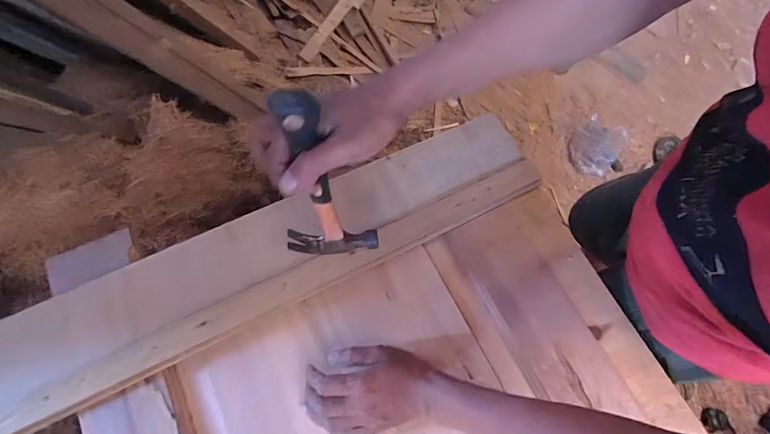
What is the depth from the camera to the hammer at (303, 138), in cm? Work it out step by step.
Opposite edges: (303, 88), (327, 255)
Physical span across the line of sight ≈ 15.7 cm
Span in the image = √((327 - 303)² + (255 - 88)²) = 169 px
Focal length ≈ 390 px
Distance = focal length × physical span / span in the image = 390 × 15.7 / 169 = 36.2 cm
